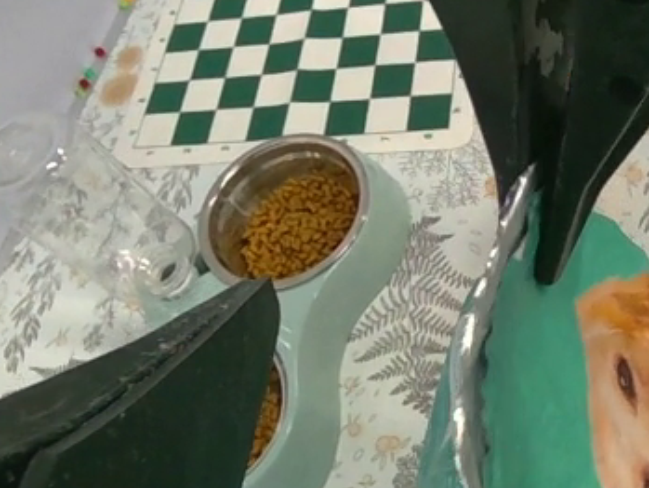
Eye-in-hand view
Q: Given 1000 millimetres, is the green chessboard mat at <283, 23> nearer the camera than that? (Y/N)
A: Y
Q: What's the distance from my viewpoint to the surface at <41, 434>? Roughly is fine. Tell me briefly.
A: I'd say 86 millimetres.
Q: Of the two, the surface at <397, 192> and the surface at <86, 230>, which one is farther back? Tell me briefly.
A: The surface at <397, 192>.
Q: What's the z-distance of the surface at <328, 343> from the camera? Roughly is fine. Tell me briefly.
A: The camera is 582 millimetres from the surface at <328, 343>.
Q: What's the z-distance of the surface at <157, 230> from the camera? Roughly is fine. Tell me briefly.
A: The depth is 587 millimetres.
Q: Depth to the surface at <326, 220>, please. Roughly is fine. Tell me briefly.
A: Somewhere near 622 millimetres.
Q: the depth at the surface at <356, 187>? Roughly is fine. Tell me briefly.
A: Around 624 millimetres.
